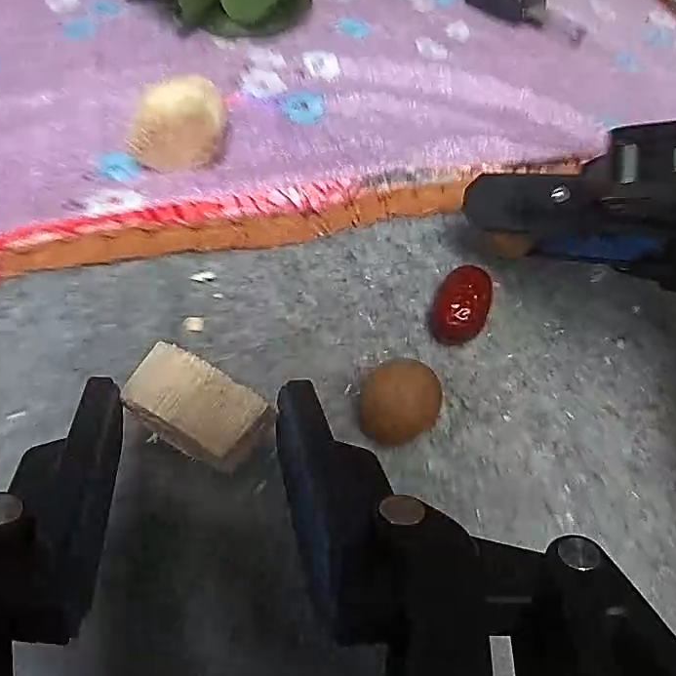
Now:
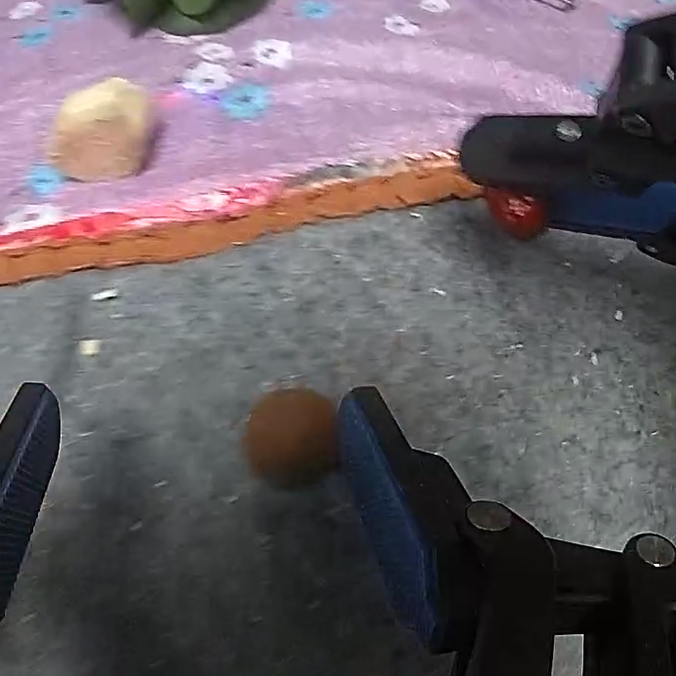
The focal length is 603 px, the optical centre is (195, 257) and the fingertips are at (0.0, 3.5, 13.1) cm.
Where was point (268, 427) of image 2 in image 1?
[384, 393]
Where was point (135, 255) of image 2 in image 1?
[227, 241]
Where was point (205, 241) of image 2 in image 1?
[291, 231]
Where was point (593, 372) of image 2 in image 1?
[620, 354]
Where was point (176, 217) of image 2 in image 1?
[262, 208]
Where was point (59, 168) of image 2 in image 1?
[137, 156]
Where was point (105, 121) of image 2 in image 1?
[190, 115]
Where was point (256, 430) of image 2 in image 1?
[369, 397]
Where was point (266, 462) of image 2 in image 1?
[384, 424]
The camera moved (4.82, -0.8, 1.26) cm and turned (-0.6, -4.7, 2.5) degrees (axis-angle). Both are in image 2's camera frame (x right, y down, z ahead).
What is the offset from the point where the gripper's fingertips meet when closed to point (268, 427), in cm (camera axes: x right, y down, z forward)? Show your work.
Same point in image 1: (384, 393)
Lens distortion: small
Without the rotation = (384, 393) rotated by (0.6, 4.7, -2.5) degrees = (445, 381)
Shift in x = 445 - 268 = 177 px
Pixels from centre = 445 - 195 = 250 px
Depth = (focal length * move right - pixels from centre * move ahead) / shift = (603 * 4.82 - 250 * 1.26) / 177 = (2906.46 - 315) / 177 = 2591.46 / 177 = 14.6 cm
Right of the camera ≈ 1.8 cm
Down from the camera ≈ 4.3 cm
From the fingertips = (right, down, depth) - fingertips = (1.8, 4.3, 14.6) - (0.0, 3.5, 13.1) = (1.8, 0.8, 1.5) cm
Between the fingers? maybe
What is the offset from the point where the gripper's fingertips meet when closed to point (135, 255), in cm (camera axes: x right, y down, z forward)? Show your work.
Same point in image 1: (227, 241)
Lens distortion: small
Without the rotation = (227, 241) rotated by (0.6, 4.7, -2.5) degrees = (276, 232)
Shift in x = 276 - 135 = 141 px
Pixels from centre = 276 - 195 = 81 px
Depth = (focal length * move right - pixels from centre * move ahead) / shift = (603 * 4.82 - 81 * 1.26) / 141 = (2906.46 - 102.06) / 141 = 2804.4 / 141 = 19.9 cm
Right of the camera = (x - centre x) * depth / focal length = (135 - 195) * 19.9 / 603 = -2.0 cm
Down from the camera = (y - centre y) * depth / focal length = (255 - 257) * 19.9 / 603 = -0.1 cm
From the fingertips = (right, down, depth) - fingertips = (-2.0, -0.1, 19.9) - (0.0, 3.5, 13.1) = (-2.0, -3.6, 6.8) cm
Between the fingers? no
